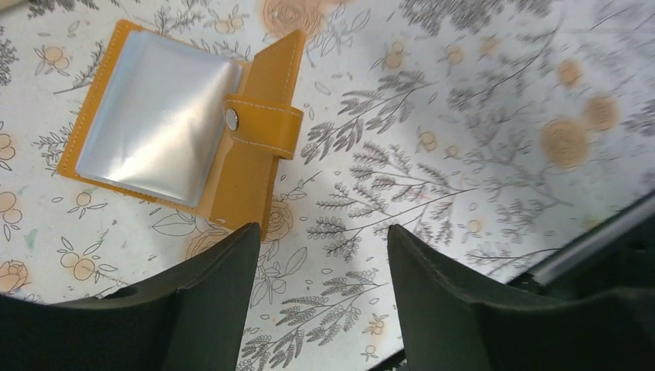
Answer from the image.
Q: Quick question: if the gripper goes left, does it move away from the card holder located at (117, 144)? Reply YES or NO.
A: NO
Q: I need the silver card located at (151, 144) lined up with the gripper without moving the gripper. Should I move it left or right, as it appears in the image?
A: right
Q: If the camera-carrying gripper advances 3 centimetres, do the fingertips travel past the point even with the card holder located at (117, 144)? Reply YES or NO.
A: NO
